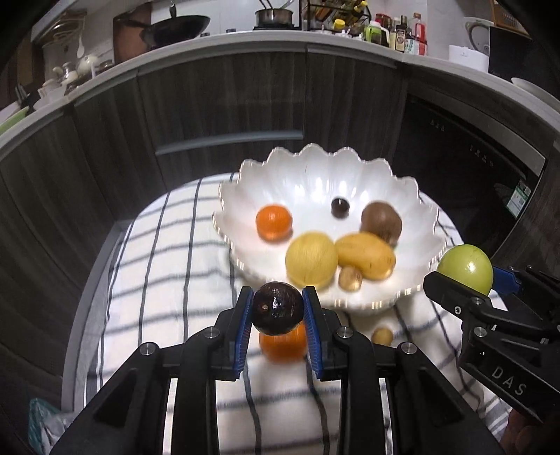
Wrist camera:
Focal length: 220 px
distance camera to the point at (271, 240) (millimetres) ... 272
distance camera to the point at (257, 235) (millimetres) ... 279
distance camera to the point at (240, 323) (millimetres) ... 81
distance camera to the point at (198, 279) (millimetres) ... 248
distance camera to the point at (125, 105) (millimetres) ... 543
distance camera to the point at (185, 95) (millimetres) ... 583
